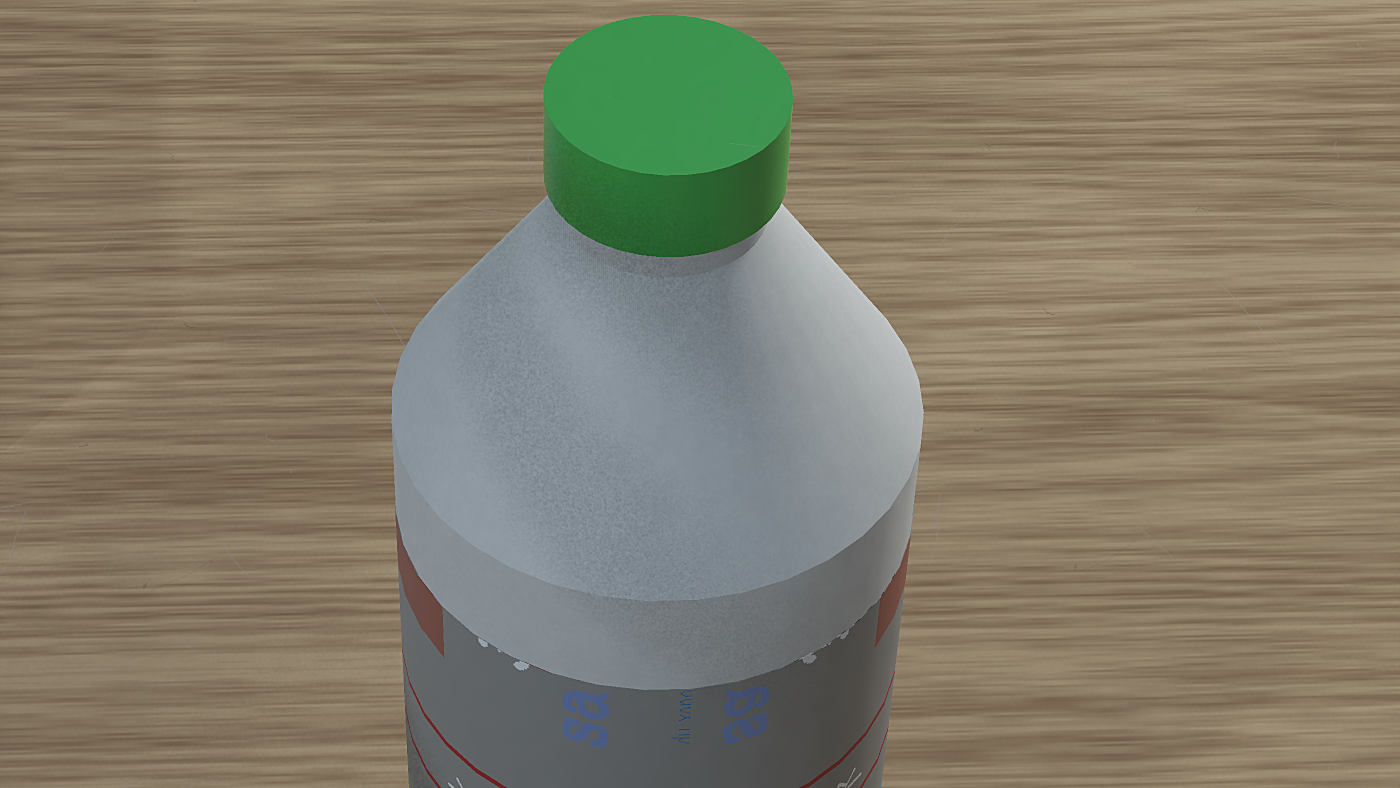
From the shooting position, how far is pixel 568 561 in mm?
402

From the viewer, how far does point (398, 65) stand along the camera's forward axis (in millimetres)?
661

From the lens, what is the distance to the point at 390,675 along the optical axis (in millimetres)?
547

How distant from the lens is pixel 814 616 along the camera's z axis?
41.3 cm

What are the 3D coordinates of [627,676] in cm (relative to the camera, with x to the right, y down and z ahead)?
(-0.9, 3.6, 41.2)

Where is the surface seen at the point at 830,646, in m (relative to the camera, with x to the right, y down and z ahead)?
(0.017, 0.033, 0.421)

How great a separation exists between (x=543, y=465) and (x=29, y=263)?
24.3 centimetres

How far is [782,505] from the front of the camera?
403 mm

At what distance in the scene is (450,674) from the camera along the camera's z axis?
1.411ft

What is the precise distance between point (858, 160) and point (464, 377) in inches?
9.74

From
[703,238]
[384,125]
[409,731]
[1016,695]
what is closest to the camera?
[703,238]

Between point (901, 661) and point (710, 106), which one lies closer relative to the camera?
point (710, 106)

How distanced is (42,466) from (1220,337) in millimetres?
220

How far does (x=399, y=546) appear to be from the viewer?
435mm

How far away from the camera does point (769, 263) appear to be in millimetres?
399

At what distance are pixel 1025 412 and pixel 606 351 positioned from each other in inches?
8.40

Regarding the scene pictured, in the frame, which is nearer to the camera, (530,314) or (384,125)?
(530,314)
